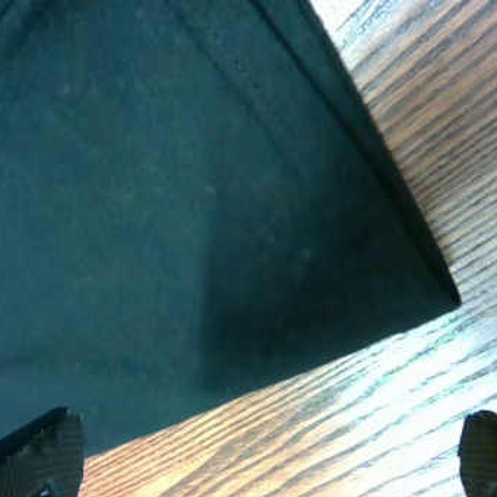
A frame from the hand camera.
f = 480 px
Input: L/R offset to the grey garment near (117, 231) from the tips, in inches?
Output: My estimate is 2.0 inches left.
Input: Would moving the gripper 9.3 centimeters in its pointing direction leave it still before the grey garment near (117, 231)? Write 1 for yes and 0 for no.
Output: 0
